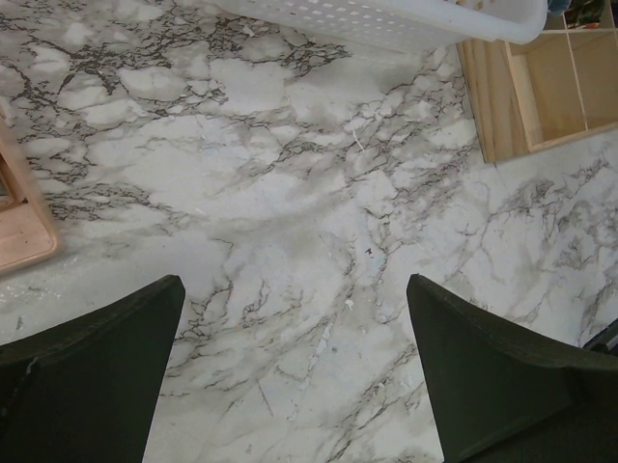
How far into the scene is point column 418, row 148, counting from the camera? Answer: 35.4 centimetres.
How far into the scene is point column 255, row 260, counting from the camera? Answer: 27.2 centimetres.
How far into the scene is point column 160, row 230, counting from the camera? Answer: 24.3 centimetres.
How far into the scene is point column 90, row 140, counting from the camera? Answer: 22.7 centimetres.
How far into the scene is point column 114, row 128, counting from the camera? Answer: 23.4 centimetres.
